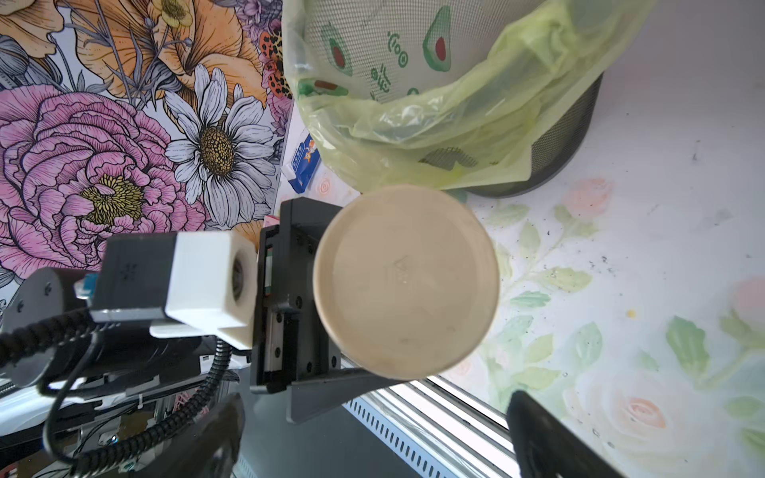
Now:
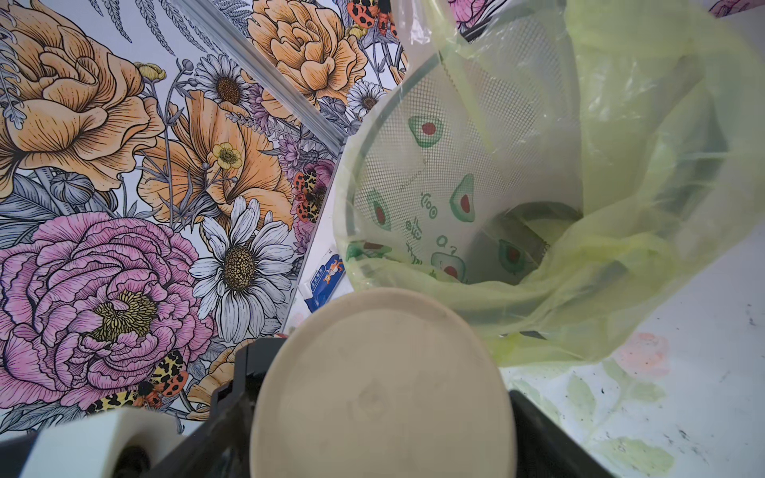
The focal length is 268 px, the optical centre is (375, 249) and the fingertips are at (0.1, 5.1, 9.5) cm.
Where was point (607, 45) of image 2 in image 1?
out of view
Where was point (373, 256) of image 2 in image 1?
[325, 94]
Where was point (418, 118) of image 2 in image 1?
out of view
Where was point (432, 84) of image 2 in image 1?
out of view
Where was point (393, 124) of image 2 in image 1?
out of view
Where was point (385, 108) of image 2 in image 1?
out of view
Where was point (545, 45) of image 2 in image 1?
out of view
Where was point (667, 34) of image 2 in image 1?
out of view
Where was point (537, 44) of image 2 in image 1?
out of view
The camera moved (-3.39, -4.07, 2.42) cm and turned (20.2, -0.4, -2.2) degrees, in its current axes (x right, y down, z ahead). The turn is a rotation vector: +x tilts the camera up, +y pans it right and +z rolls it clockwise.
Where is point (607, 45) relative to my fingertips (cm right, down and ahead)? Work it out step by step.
Same point in image 1: out of view, so can't triangulate
Estimated depth: about 16.2 cm
Right of the camera: about 14.0 cm
Down from the camera: about -11.6 cm
Offset = (right, down, depth) - fingertips = (14.0, -11.6, 16.2) - (0.1, 5.1, 9.5) = (13.9, -16.7, 6.7) cm
Between the fingers? no
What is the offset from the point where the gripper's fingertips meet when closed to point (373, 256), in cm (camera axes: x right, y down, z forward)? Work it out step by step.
Same point in image 1: (325, 94)
Lens distortion: small, but non-square pixels can throw off triangulation
Estimated depth: about 21.9 cm
Right of the camera = (x - centre x) * depth / focal length = (373 - 375) * 21.9 / 268 = -0.2 cm
Down from the camera = (y - centre y) * depth / focal length = (256 - 249) * 21.9 / 268 = 0.6 cm
Offset = (right, down, depth) - fingertips = (-0.2, 0.6, 21.9) - (0.1, 5.1, 9.5) = (-0.3, -4.5, 12.4) cm
Between the fingers? no
